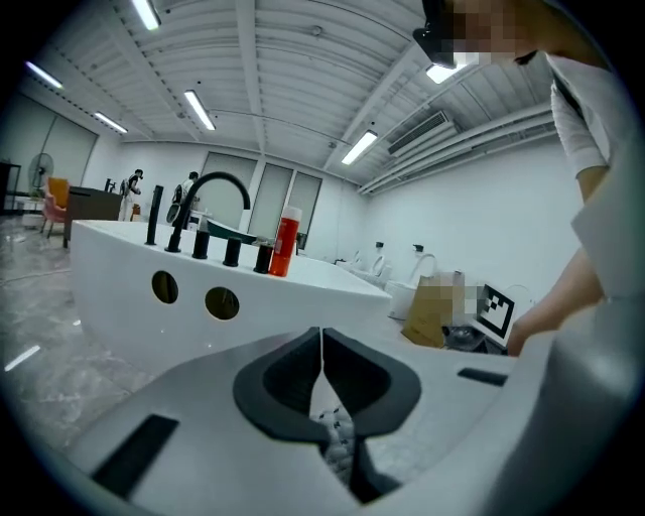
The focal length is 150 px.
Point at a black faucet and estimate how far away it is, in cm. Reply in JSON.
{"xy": [184, 213], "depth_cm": 37.4}
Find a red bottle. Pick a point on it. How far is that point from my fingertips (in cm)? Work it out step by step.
Where the fingertips would meet: at (332, 325), depth ≈ 11.0 cm
Red bottle: at (286, 241), depth ≈ 44.7 cm
Ahead = object depth − fingertip depth = 44.7 − 11.0 = 33.7 cm
Right of the fingertips ≈ -11.4 cm
Down from the fingertips ≈ -9.6 cm
Distance = √(ahead² + right² + down²) = √(33.7² + (-11.4)² + (-9.6)²) = 36.8 cm
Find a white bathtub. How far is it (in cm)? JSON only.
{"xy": [221, 302], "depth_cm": 41.7}
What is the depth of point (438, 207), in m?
2.139
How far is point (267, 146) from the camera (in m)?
3.393
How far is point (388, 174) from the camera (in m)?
2.967
